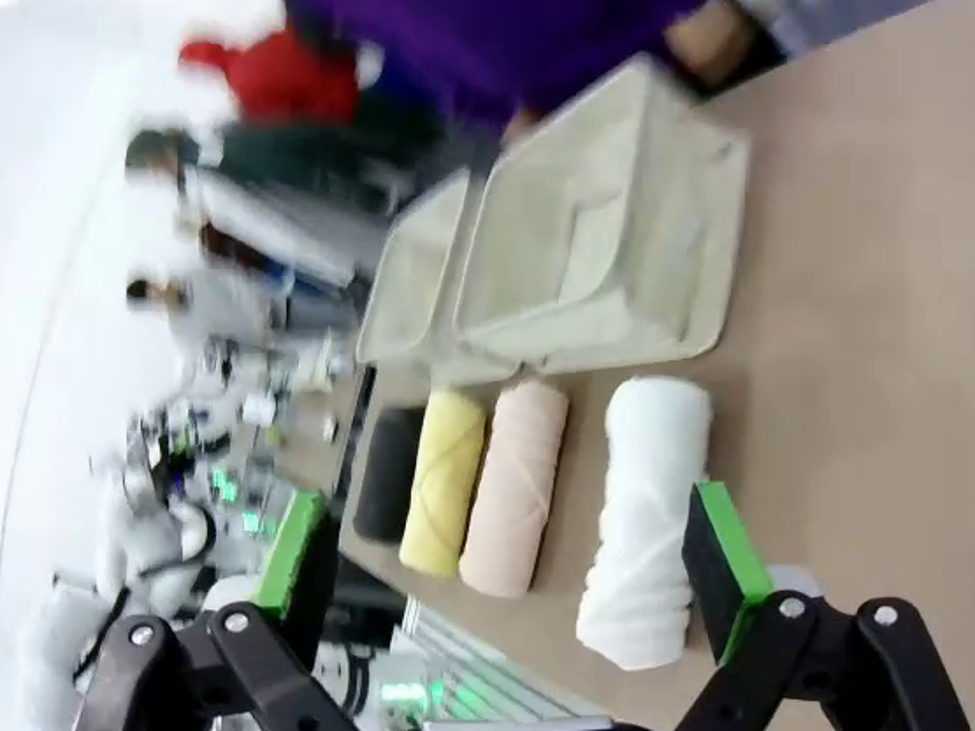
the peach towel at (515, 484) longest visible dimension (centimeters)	21.9
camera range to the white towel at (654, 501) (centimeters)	43.4
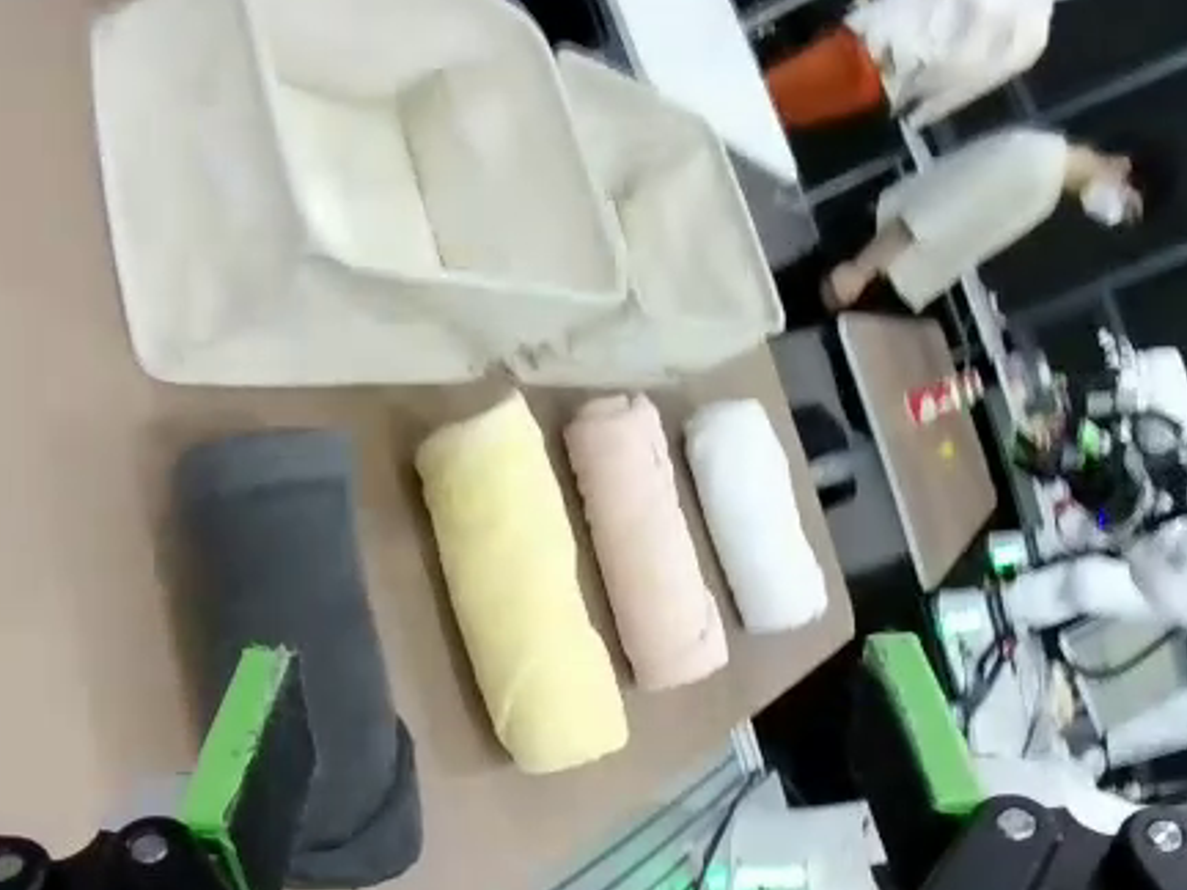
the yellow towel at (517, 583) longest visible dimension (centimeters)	21.2
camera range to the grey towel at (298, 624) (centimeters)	40.1
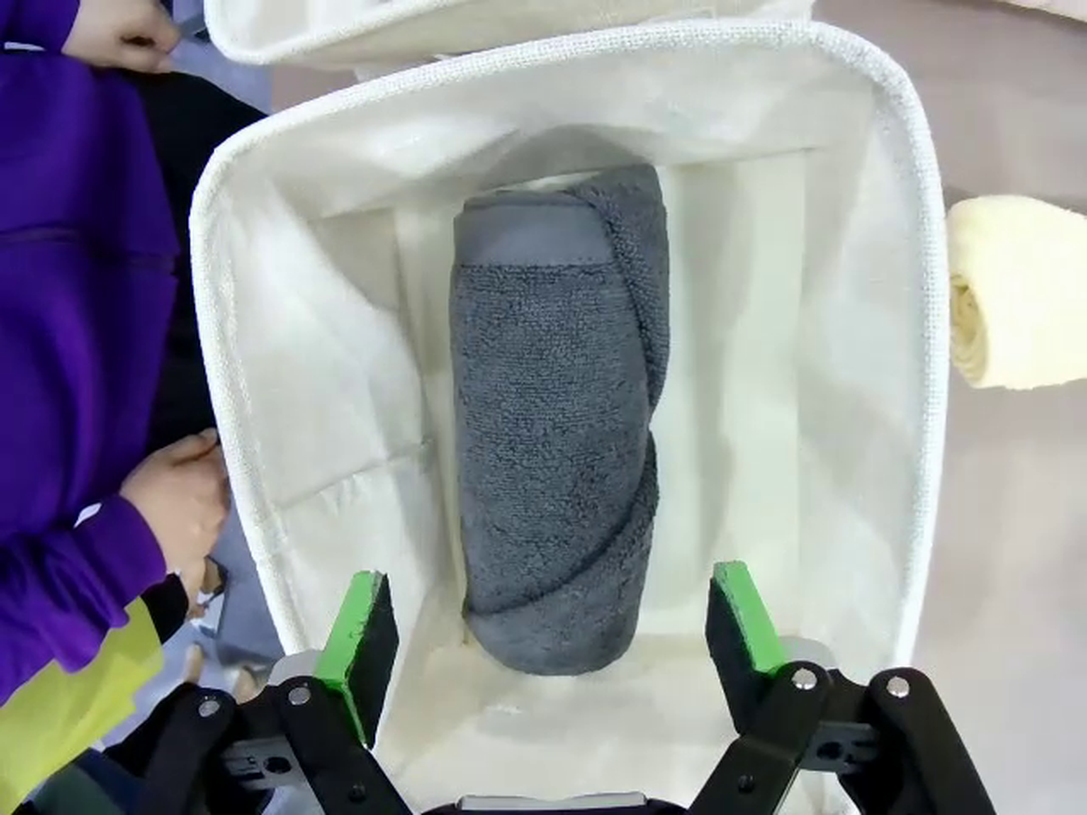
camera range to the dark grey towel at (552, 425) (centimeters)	22.9
